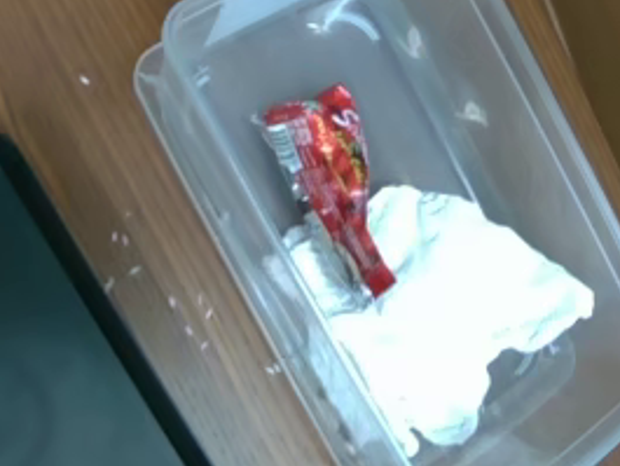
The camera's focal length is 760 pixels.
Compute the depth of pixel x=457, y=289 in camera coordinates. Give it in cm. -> About 46.8 cm
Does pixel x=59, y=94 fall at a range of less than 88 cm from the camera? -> Yes
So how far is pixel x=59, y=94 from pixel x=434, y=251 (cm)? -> About 24.2 cm
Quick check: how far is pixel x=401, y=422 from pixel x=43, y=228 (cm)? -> About 24.5 cm
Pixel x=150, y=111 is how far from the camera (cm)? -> About 46.0 cm
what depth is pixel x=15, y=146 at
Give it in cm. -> About 42.9 cm
